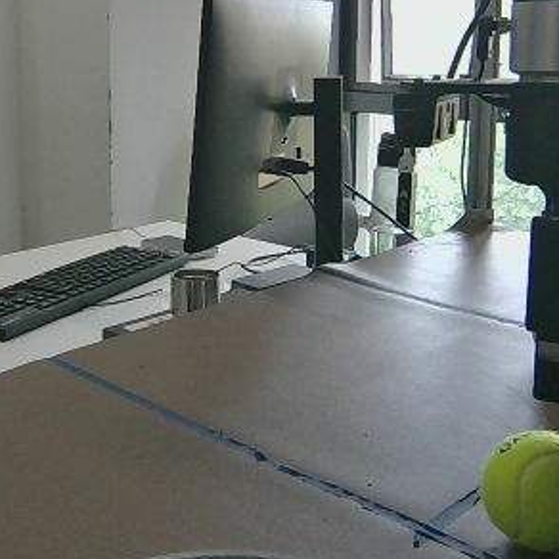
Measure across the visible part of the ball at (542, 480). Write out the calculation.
Physical size ≈ 6.5 cm
Edges: (542, 431), (542, 550)
Size in the image = 550 - 431 = 119 px
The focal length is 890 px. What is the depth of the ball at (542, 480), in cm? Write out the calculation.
Distance from the camera = focal length * physical size / size in the image = 890 * 6.5 / 119 = 48.6 cm
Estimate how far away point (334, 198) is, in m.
1.260
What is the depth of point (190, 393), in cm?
74.4
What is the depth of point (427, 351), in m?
0.837
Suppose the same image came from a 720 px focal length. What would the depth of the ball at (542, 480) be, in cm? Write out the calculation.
Distance from the camera = focal length * physical size / size in the image = 720 * 6.5 / 119 = 39.3 cm
